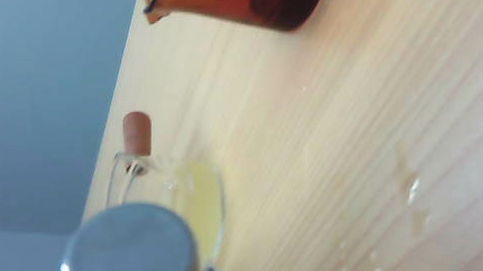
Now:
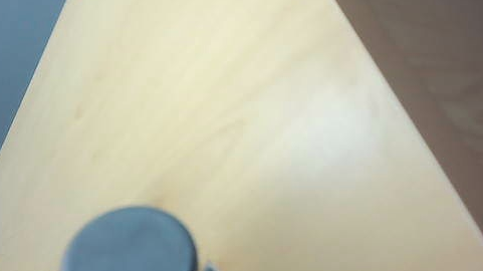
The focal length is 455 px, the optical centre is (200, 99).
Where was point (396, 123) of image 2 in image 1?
out of view
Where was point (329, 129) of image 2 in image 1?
out of view
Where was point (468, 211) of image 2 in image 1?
out of view
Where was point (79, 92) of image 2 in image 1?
out of view
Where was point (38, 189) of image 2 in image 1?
hidden
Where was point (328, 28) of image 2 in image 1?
out of view
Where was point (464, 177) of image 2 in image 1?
out of view
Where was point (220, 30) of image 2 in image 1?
out of view
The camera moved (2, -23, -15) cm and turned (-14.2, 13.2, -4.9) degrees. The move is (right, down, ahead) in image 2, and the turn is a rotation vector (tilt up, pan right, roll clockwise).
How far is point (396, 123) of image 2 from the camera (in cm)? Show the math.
Same point in image 1: out of view, so can't triangulate
Estimated depth ≈ 20.2 cm
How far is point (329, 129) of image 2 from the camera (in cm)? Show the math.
Same point in image 1: out of view, so can't triangulate
Estimated depth ≈ 23.3 cm
